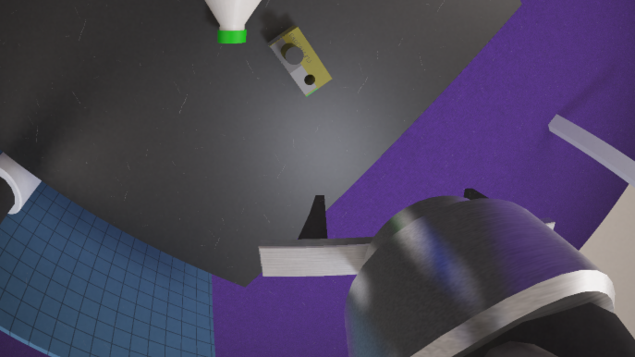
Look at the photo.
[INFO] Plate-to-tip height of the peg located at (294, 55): 33 mm
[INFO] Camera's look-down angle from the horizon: 54 deg
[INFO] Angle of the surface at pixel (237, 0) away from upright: 57 deg
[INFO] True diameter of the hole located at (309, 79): 13 mm
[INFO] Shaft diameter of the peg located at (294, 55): 19 mm
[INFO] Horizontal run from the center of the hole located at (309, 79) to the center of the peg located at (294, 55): 43 mm
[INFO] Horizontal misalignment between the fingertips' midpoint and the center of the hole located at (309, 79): 9 mm
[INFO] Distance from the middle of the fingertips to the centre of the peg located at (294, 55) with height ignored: 48 mm
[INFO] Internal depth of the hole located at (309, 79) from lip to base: 23 mm
